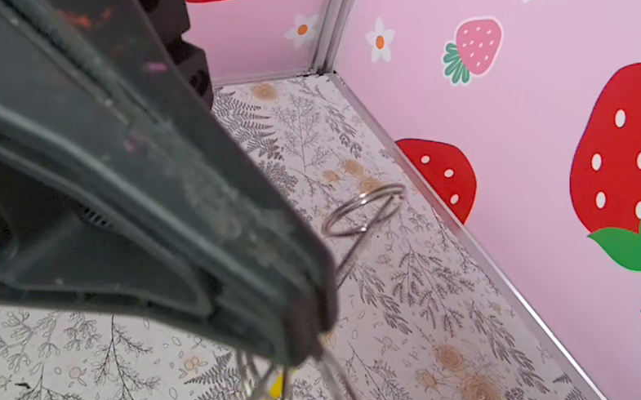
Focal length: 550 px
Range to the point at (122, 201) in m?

approx. 0.069 m

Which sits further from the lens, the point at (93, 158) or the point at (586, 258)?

the point at (586, 258)

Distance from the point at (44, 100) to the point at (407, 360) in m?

approx. 0.525 m

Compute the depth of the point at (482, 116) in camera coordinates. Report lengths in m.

approx. 0.687 m

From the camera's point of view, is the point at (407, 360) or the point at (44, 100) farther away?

the point at (407, 360)

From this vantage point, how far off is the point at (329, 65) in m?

approx. 0.916 m

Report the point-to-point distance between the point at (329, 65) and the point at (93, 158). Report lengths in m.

approx. 0.875 m

